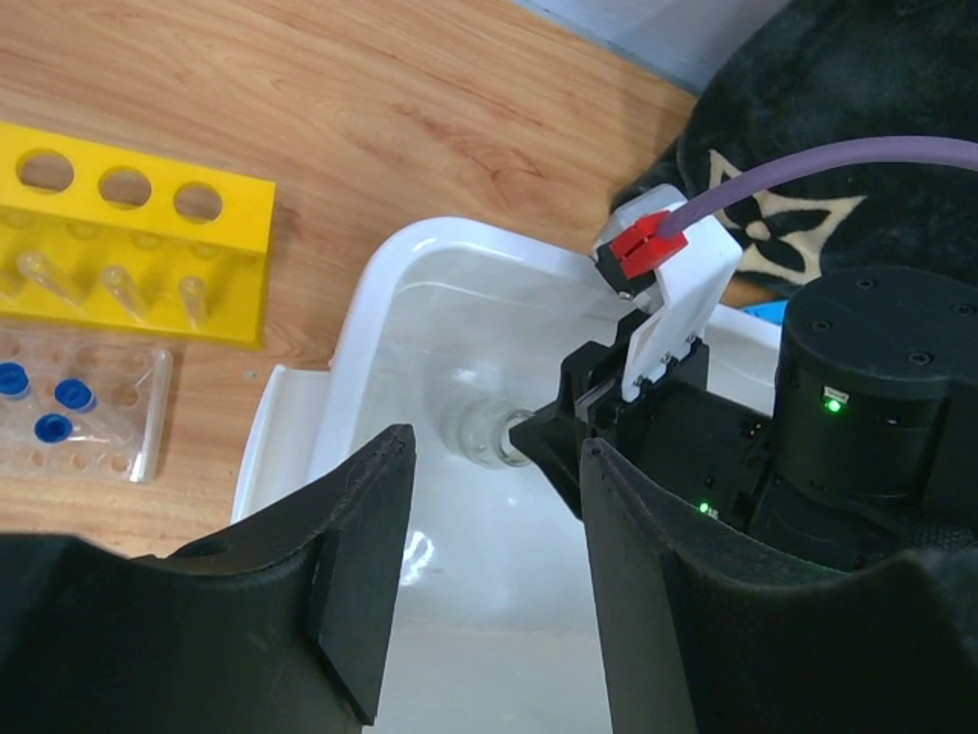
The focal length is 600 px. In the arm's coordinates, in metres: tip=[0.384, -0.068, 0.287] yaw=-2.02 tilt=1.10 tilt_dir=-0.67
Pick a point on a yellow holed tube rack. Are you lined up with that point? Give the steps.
Yellow holed tube rack: at (110, 228)
Spot straight below the gripper: (338, 466)
Error right in the picture ≈ -0.128 m
Error up in the picture ≈ 0.106 m
Picture right, in the arm's axes = (cos(yaw), sin(yaw)) = (cos(-2.02), sin(-2.02)) = (-0.434, -0.901)
Picture up, in the arm's axes = (-sin(yaw), cos(yaw)) = (0.901, -0.434)
Move = error right * picture right + error up * picture up = -0.128 * (-0.434, -0.901) + 0.106 * (0.901, -0.434) = (0.151, 0.069) m
Goal = tip + move = (0.384, -0.068) + (0.151, 0.069) = (0.535, 0.001) m
Distance to move = sqrt(0.151^2 + 0.069^2) = 0.166 m
Lined up (within 0.02 m)? 0.166 >= 0.02, so no
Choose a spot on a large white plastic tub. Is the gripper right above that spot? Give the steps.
Large white plastic tub: at (474, 309)
Spot straight below the gripper: (338, 466)
Error right in the picture ≈ 0.052 m
Error up in the picture ≈ 0.085 m
Picture right, in the arm's axes = (cos(yaw), sin(yaw)) = (cos(-2.02), sin(-2.02)) = (-0.434, -0.901)
Picture up, in the arm's axes = (-sin(yaw), cos(yaw)) = (0.901, -0.434)
Move = error right * picture right + error up * picture up = 0.052 * (-0.434, -0.901) + 0.085 * (0.901, -0.434) = (0.054, -0.084) m
Goal = tip + move = (0.384, -0.068) + (0.054, -0.084) = (0.438, -0.152) m
Distance to move = sqrt(0.054^2 + (-0.084)^2) = 0.100 m
Lined up (within 0.02 m)? 0.100 >= 0.02, so no
